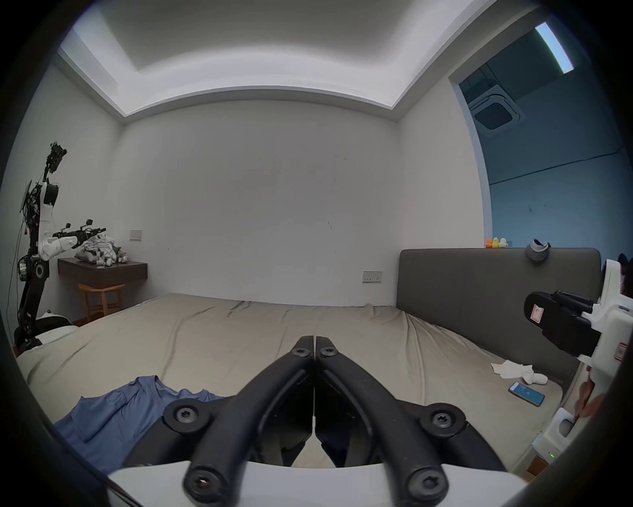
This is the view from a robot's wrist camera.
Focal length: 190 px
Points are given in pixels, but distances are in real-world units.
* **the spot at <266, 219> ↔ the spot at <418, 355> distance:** 1321 mm
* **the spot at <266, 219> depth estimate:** 1395 mm
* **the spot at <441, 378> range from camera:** 487 mm
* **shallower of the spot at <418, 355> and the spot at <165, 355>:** The spot at <165, 355>
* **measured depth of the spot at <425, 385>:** 471 mm
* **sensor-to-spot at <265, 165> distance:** 1380 mm
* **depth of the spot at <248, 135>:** 1344 mm
